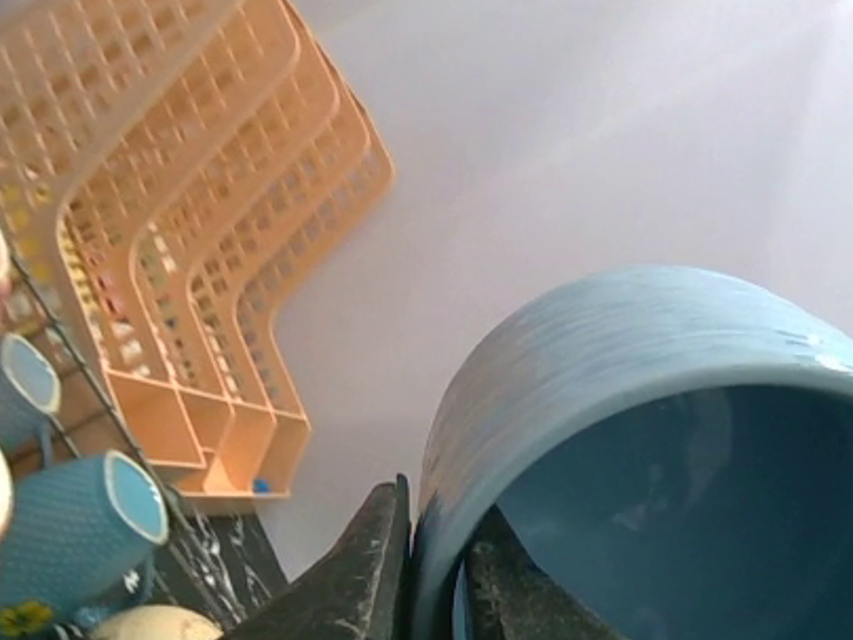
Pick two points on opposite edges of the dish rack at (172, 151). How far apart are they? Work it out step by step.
Physical span ≈ 45.0 cm
Edge pixels: (37, 1), (309, 420)
Apparent span = √((309 - 37)² + (420 - 1)²) = 500 px
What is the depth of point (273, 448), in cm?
79.2
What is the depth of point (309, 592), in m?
0.097
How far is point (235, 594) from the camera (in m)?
0.712
